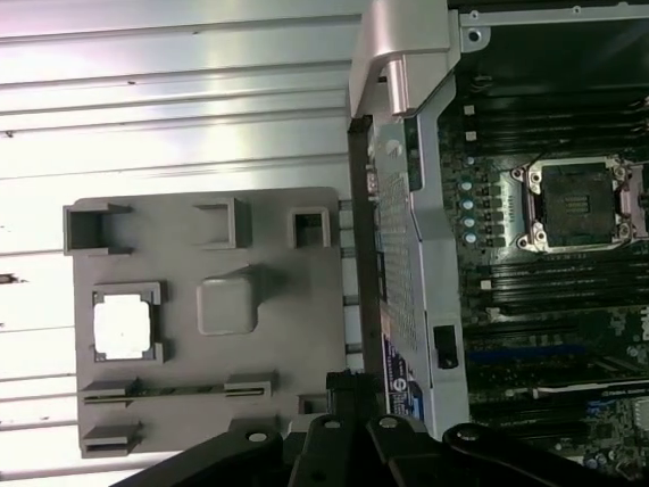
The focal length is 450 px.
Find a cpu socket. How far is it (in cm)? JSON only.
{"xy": [582, 207], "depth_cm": 36.0}
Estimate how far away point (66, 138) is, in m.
0.374
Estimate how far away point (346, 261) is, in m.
0.376
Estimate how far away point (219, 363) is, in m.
0.363
